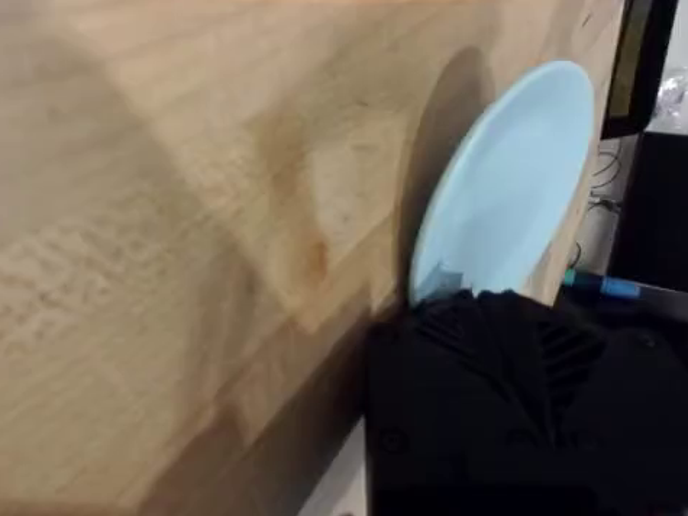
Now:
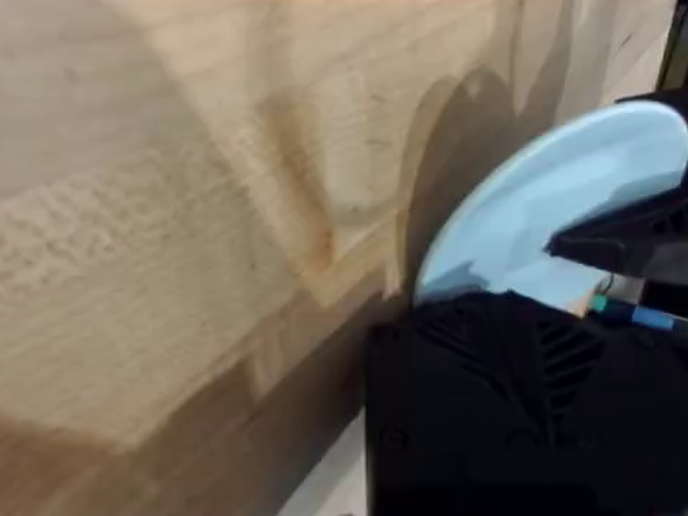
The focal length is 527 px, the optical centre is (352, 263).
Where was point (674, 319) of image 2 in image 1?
[640, 287]
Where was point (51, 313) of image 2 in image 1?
[49, 368]
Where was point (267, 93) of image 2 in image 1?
[254, 110]
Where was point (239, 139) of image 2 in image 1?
[229, 161]
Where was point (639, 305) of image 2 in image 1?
[607, 275]
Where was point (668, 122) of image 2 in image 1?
moved
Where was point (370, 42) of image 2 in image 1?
[351, 47]
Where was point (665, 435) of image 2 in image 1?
on the gripper
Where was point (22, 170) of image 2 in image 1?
[7, 220]
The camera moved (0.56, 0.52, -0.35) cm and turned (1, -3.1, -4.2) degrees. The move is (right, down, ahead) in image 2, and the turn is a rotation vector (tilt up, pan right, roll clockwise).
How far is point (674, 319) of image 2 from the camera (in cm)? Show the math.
Same point in image 1: (640, 287)
Lens distortion: small
Corrected for the turn = (640, 287) rotated by (-1, 3.1, 4.2) degrees = (676, 320)
Shift in x = 676 - 674 = 2 px, too small to triangulate
Estimated depth: about 212.5 cm
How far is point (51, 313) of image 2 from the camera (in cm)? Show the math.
Same point in image 1: (49, 368)
Lens distortion: small
Corrected for the turn = (49, 368) rotated by (-1, 3.1, 4.2) degrees = (78, 353)
Shift in y = 353 - 313 = 40 px
Pixels from centre = 353 - 263 = 90 px
Depth = (focal length * move down - pixels from centre * move ahead) / shift = (527 * 0.52 - 90 * (-0.35)) / 40 = (274.04 - (-31.5)) / 40 = 305.54 / 40 = 7.6 cm
